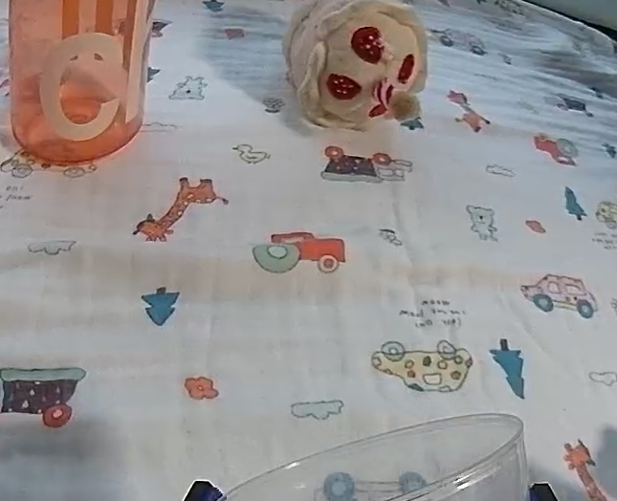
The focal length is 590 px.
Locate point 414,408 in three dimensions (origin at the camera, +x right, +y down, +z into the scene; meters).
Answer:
(0.046, 0.068, 0.246)

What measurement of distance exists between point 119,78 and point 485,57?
1.162 feet

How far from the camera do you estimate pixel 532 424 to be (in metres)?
0.256

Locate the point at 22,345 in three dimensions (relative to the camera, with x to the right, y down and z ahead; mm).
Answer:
(-117, 34, 219)

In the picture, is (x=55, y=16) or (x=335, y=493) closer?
(x=335, y=493)

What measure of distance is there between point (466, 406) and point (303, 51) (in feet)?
0.714

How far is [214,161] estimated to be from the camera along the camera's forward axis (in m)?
0.315

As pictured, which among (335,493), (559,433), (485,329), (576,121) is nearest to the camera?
(335,493)

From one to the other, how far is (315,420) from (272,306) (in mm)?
57

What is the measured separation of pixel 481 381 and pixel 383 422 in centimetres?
5.8

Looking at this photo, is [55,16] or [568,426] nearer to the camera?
[55,16]

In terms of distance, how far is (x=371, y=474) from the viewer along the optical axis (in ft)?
0.435

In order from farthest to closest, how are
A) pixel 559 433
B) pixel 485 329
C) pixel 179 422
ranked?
pixel 485 329
pixel 559 433
pixel 179 422

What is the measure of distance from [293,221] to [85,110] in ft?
0.388

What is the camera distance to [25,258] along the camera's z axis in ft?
0.803

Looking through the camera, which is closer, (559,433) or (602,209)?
(559,433)

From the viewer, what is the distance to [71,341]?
0.741 feet

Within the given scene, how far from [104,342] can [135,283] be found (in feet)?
0.107

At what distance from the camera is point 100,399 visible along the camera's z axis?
0.700ft

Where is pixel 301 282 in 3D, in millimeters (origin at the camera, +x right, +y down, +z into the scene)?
(-3, 15, 274)

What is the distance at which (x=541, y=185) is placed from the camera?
389 mm

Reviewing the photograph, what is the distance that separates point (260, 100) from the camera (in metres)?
0.360

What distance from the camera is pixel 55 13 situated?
226 millimetres
